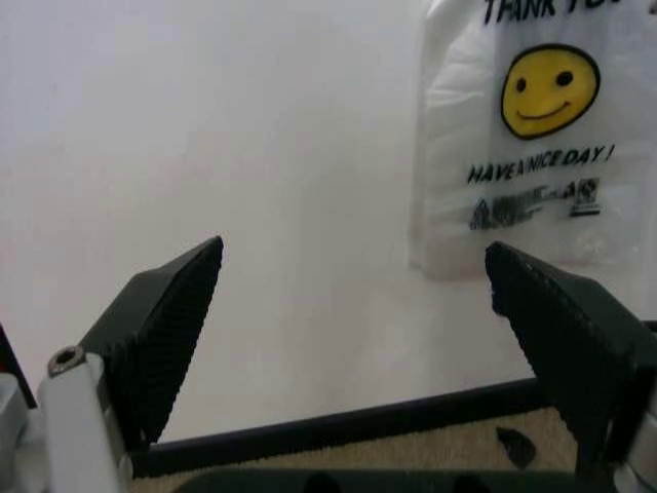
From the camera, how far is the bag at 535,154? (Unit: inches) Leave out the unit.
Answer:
17.6
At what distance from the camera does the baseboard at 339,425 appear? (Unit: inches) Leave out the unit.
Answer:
22.6
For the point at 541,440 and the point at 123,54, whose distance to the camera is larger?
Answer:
point at 541,440
